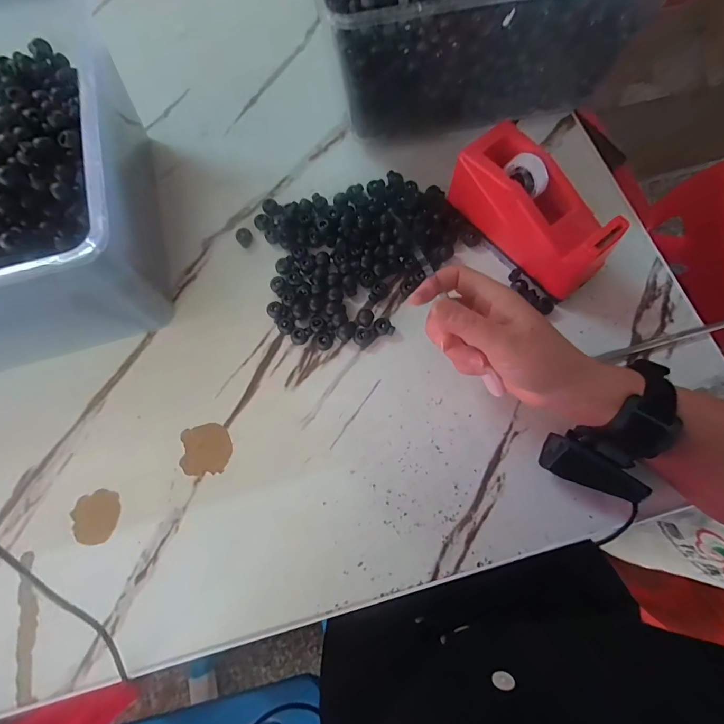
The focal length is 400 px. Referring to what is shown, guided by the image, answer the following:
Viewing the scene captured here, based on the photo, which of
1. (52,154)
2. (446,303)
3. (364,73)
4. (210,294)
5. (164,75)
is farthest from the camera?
(164,75)

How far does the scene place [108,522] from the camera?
322 millimetres

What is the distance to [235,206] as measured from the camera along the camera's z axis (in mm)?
423

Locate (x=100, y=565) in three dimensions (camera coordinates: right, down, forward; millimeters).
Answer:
(-205, 160, 311)

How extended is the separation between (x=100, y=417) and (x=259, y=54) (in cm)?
45.4

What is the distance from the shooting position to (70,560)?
1.017 ft

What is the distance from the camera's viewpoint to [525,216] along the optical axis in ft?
1.099

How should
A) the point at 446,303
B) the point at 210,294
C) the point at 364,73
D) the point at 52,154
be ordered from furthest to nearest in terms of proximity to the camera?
the point at 210,294 → the point at 364,73 → the point at 52,154 → the point at 446,303

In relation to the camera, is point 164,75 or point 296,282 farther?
point 164,75

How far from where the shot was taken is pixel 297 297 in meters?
0.370

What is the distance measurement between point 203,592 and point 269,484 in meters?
0.092

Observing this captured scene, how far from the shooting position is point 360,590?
302 millimetres

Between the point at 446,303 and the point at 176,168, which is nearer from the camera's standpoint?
the point at 446,303

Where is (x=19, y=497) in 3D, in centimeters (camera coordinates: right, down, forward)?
(-28.7, 11.3, 33.1)

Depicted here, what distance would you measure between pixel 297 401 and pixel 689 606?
96.0cm

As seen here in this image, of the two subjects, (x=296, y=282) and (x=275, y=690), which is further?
(x=275, y=690)

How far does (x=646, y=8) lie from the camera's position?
1.086ft

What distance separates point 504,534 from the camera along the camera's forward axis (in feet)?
1.017

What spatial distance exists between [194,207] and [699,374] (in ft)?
1.647

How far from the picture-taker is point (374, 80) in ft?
1.143

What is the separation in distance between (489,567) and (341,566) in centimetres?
11.3

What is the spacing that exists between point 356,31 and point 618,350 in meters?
0.343

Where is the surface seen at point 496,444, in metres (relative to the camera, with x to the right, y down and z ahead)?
(0.112, 0.069, 0.331)
